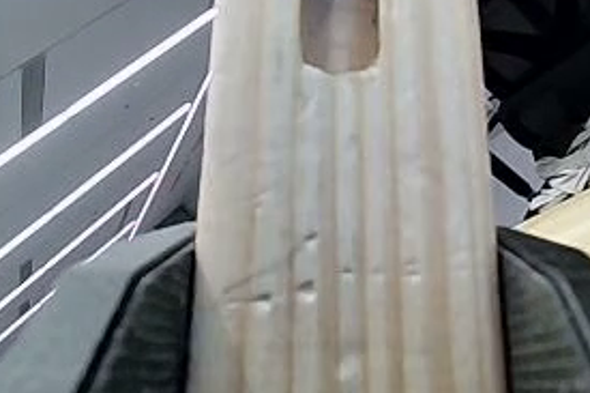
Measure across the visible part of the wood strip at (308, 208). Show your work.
Physical size ≈ 3.7 cm
Endpoints: (200, 208), (490, 208)
Size in pixels = 490 − 200 = 290 px
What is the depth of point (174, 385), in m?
0.076
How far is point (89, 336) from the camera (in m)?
0.064
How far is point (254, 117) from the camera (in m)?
0.086
